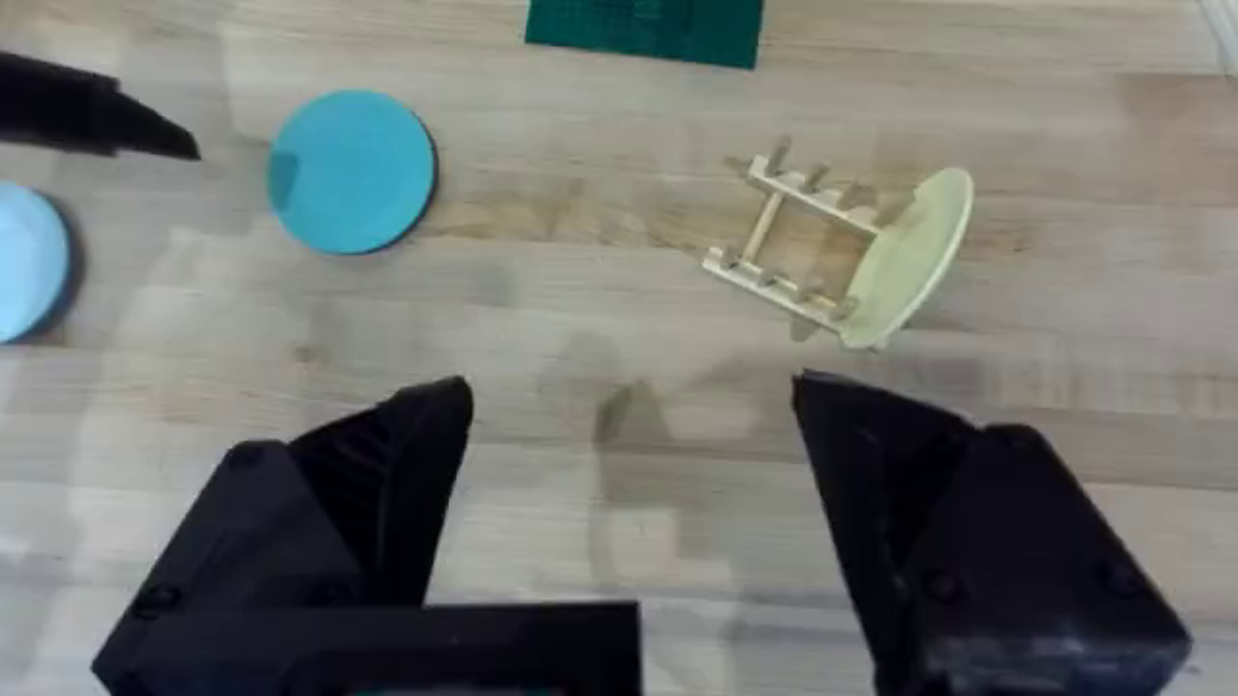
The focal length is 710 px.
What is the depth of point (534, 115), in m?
0.487
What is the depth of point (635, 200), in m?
0.477
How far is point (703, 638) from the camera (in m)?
0.444
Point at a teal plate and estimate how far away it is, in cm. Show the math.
Position in the image: (351, 167)
Endpoints: (267, 172), (436, 172)
Span in pixels = 436 − 267 = 169 px
Actual span ≈ 11.7 cm
Distance from the camera = focal length × actual span ÷ span in pixels = 710 × 11.7 ÷ 169 = 49.2 cm
